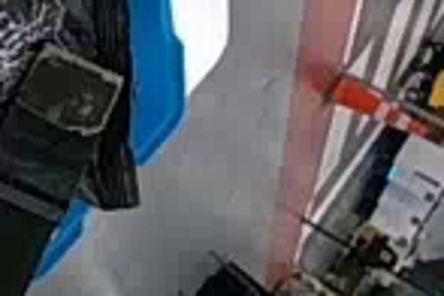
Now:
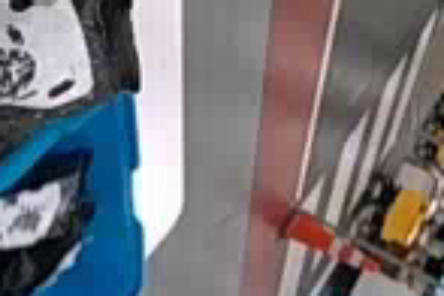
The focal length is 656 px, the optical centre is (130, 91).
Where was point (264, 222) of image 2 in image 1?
[310, 87]
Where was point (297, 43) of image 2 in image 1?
out of view
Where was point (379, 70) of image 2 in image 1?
out of view
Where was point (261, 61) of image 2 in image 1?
out of view
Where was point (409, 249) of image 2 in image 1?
out of view
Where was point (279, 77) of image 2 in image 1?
out of view
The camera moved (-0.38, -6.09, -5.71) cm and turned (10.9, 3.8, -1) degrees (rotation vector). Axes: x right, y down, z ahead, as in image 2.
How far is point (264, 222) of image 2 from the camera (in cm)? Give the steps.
In image 1: (310, 87)
Lens distortion: small
Without the rotation = (310, 87) rotated by (-10.9, -3.8, 1) degrees = (266, 215)
Disparity in y = 215 − 222 = -7 px, too small to triangulate
Estimated depth ≈ 447.1 cm
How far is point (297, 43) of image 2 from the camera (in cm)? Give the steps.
In image 1: out of view, so can't triangulate
Estimated depth ≈ 357.0 cm
